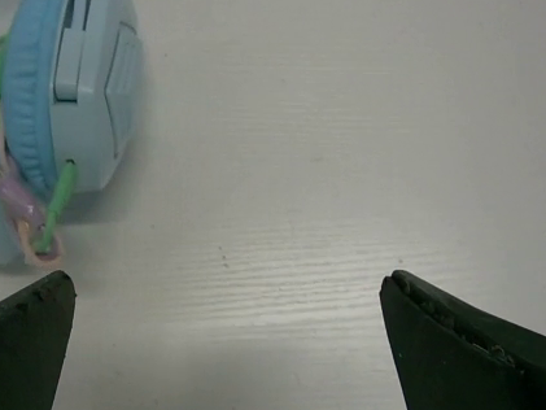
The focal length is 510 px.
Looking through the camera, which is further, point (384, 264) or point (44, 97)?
point (384, 264)

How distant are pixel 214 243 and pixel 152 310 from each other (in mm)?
51

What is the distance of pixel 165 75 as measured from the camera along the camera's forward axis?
0.311m

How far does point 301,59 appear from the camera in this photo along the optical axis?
321 mm

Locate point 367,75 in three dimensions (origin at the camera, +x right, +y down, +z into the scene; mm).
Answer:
(58, -80, 322)

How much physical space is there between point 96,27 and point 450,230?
0.718 ft

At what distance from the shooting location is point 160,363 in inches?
10.66

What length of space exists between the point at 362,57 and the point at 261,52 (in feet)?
0.209

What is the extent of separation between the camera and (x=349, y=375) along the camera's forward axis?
27.8cm

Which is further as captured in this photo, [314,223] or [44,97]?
[314,223]

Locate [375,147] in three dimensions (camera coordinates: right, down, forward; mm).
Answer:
(61, -35, 311)

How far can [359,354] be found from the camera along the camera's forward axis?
0.281 meters

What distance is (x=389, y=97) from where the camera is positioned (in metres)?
0.319

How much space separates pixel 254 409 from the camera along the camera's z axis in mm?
270

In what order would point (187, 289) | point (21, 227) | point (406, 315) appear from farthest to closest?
1. point (187, 289)
2. point (21, 227)
3. point (406, 315)

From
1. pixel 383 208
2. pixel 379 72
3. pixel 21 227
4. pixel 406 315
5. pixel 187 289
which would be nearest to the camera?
pixel 406 315

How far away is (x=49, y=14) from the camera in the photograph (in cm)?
20.9

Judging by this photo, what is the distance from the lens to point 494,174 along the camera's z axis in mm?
313

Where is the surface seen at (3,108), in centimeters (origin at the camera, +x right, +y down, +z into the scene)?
(-11.5, -4.1, 20.8)

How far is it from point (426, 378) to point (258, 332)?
0.170 m

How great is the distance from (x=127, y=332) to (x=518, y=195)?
23.9 centimetres

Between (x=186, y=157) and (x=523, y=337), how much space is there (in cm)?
23.2

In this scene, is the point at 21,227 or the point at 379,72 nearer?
the point at 21,227
